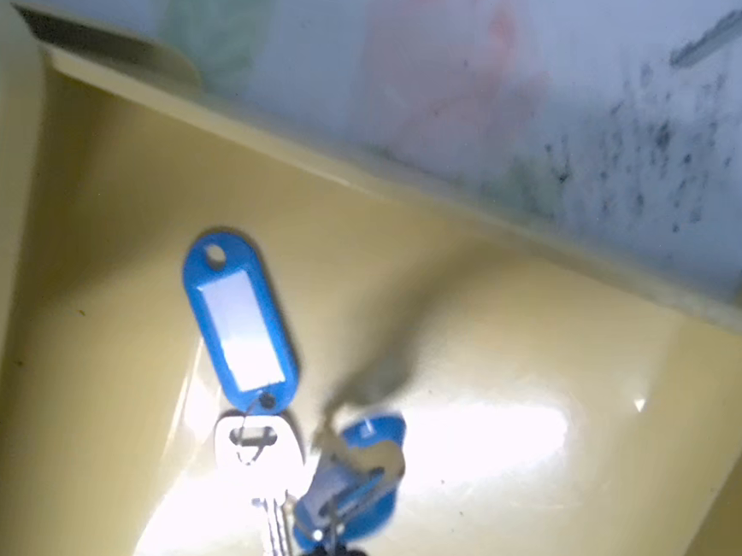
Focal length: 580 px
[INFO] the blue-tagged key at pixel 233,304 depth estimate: 0.15 metres
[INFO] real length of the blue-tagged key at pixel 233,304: 0.05 metres
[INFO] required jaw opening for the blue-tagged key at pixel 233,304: 0.02 metres
